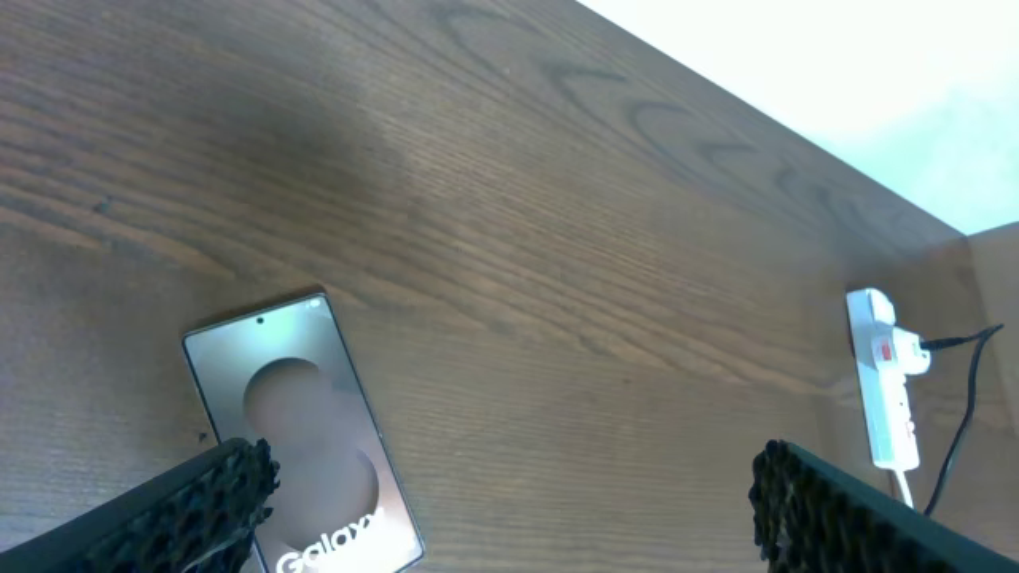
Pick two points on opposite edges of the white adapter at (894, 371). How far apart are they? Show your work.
True size: about 20.1 cm
Endpoints: (882, 294), (910, 468)
Size in the image = sqrt((910 - 882)^2 + (468 - 294)^2) = 176 px
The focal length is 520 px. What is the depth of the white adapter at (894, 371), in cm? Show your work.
Distance = focal length * true size / size in the image = 520 * 20.1 / 176 = 59.4 cm
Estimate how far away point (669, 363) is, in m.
0.448
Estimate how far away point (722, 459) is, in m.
0.452
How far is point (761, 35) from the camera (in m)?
0.539
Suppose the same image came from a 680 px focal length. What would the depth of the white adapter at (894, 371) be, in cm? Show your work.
Distance = focal length * true size / size in the image = 680 * 20.1 / 176 = 77.7 cm
